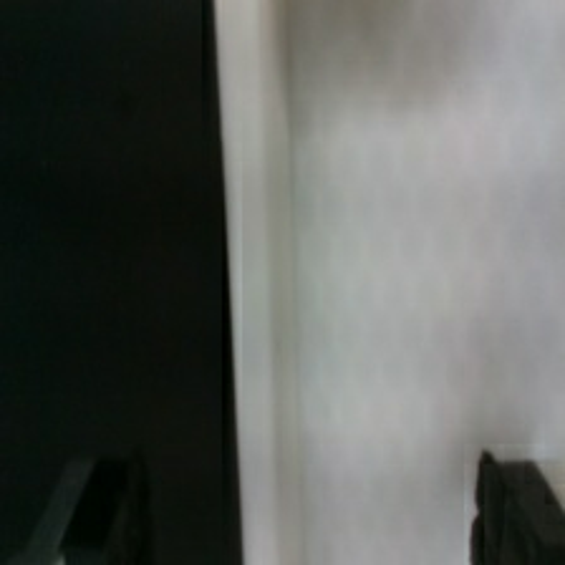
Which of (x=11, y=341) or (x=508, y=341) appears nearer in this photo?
(x=508, y=341)

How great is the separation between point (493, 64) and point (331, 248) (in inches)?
1.55

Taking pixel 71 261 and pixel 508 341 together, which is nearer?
pixel 508 341

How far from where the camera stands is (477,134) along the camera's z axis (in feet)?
0.275

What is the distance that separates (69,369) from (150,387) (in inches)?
0.97

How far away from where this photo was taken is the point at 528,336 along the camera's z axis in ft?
0.287

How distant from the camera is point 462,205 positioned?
0.283 feet

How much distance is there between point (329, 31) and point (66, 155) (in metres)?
0.070

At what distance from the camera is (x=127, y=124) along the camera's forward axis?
10.0cm

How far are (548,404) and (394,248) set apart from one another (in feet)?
0.128

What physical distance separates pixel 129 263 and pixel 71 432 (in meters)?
0.036

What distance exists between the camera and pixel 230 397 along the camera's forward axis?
0.105 meters

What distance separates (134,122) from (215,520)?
64mm

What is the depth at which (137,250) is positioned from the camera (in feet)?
0.343

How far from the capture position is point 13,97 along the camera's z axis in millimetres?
105

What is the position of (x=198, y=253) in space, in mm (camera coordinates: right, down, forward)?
(-23, -4, 101)

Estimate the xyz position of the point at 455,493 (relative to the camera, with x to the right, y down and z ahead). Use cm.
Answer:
(4.0, 2.9, 9.5)

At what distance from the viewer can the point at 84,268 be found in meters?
0.108

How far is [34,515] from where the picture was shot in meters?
0.123

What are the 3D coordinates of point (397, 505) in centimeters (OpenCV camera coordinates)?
(2.7, 3.2, 9.8)

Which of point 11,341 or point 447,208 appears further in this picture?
point 11,341
